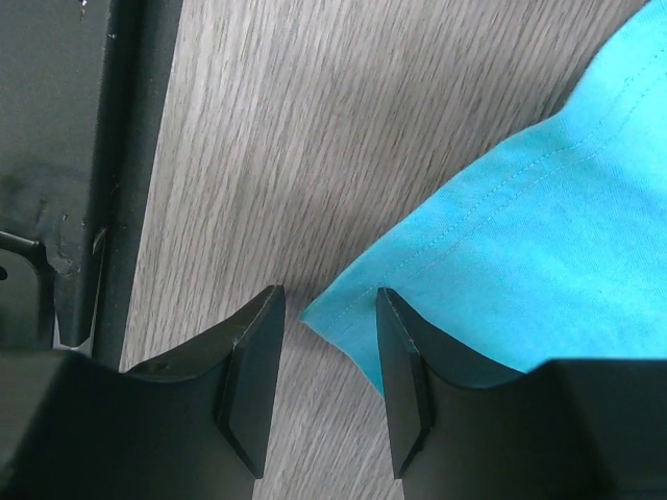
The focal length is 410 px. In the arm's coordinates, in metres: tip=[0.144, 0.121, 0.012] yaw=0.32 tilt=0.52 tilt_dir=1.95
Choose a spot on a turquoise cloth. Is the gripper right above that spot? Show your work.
Turquoise cloth: pixel (534, 257)
Going straight down, the gripper lands at: (327, 297)
Error right in the image ≈ 0.073 m
Error up in the image ≈ 0.017 m
Image right, in the arm's axes = (cos(yaw), sin(yaw)) = (cos(0.32), sin(0.32)) = (0.949, 0.315)
Image up, in the arm's axes = (-sin(yaw), cos(yaw)) = (-0.315, 0.949)
Move = error right × image right + error up × image up = 0.073 × (0.949, 0.315) + 0.017 × (-0.315, 0.949) = (0.064, 0.039) m
New position = tip + move = (0.144, 0.121) + (0.064, 0.039) = (0.208, 0.160) m
Distance to move = √(0.064² + 0.039²) = 0.075 m
Lined up (within 0.02 m)? 0.075 ≥ 0.02, so no
